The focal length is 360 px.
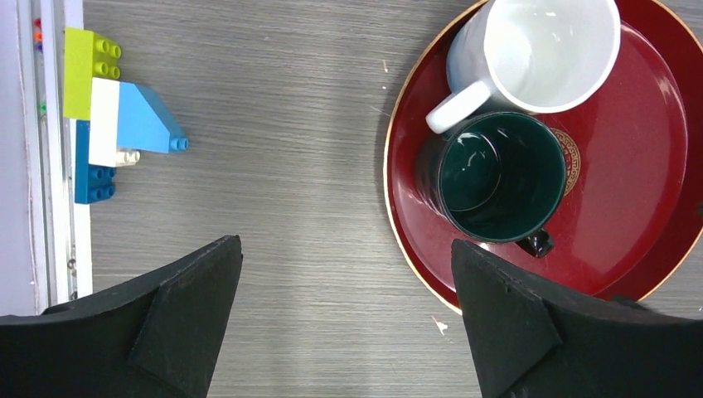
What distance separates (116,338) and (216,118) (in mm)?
257

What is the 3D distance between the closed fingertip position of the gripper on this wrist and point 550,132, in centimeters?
16.7

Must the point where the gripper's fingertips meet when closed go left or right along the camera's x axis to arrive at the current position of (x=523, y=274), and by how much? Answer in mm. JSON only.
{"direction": "right", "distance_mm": 52}

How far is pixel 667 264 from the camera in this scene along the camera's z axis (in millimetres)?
326

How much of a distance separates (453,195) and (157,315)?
0.267 m

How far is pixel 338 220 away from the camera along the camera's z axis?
32.1 centimetres

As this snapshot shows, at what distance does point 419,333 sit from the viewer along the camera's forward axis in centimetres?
34.4

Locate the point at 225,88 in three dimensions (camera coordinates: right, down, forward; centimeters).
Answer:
(-10.5, -9.4, 29.7)

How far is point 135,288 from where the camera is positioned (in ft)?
0.294

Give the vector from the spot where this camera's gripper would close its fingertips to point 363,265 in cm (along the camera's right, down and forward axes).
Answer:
(1.4, 4.1, 18.0)

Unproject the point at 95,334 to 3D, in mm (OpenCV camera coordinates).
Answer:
(-47, 25, 65)

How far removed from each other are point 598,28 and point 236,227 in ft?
1.000

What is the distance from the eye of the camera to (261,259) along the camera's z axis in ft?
1.056

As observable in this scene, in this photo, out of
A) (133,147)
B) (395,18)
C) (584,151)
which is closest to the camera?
(133,147)

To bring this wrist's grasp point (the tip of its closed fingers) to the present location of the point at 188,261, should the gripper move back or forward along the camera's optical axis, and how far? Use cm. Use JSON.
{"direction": "back", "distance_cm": 3.7}

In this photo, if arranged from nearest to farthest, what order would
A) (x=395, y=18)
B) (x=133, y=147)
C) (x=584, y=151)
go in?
(x=133, y=147)
(x=395, y=18)
(x=584, y=151)

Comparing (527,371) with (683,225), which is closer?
(527,371)

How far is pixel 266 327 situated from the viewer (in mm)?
332

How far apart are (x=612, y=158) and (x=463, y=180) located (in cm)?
14.6

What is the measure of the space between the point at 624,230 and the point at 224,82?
392 millimetres

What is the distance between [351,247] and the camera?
32.6 centimetres

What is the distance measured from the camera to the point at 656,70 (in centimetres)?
31.8

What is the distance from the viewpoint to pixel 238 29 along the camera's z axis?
29.0cm

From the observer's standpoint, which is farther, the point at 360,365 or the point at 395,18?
the point at 360,365

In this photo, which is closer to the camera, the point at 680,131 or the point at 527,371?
the point at 527,371

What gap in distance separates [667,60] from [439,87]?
0.682 feet

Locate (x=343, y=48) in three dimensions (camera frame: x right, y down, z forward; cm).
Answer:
(-0.6, -12.8, 29.9)
